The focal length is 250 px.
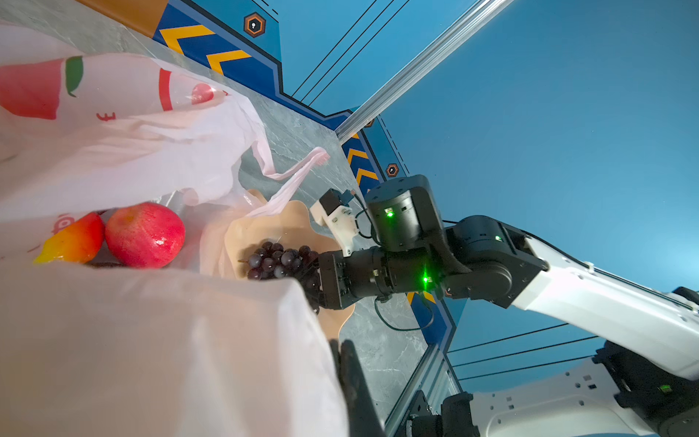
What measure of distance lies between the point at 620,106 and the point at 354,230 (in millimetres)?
686

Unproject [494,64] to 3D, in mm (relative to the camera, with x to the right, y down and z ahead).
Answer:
(398, -396, 687)

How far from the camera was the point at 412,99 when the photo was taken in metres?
0.802

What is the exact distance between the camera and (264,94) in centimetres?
63.6

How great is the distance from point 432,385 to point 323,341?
0.699m

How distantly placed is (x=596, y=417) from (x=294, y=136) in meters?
0.685

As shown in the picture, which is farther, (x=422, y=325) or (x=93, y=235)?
(x=422, y=325)

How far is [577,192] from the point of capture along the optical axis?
60.5 centimetres

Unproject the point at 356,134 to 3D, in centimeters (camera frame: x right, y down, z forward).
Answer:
(2.3, -29.2, 90.9)

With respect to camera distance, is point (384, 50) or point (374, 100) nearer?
point (384, 50)

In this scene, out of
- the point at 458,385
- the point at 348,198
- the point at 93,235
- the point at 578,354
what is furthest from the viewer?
the point at 458,385

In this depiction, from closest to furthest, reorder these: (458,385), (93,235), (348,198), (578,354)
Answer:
1. (93,235)
2. (348,198)
3. (578,354)
4. (458,385)

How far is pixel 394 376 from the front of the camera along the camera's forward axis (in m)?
0.530

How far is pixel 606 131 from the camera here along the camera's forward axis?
0.579 meters

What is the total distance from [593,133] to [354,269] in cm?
67.3

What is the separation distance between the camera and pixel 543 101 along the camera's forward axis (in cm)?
63.5

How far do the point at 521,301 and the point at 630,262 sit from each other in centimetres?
54.2

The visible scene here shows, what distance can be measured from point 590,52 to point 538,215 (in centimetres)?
36.8

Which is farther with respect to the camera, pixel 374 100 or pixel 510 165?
pixel 374 100

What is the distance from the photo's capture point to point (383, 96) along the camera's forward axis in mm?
819

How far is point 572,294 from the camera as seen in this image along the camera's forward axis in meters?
0.240

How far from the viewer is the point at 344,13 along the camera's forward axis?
0.543 meters

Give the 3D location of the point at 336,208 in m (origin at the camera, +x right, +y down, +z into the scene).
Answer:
(-0.019, -0.013, 0.338)
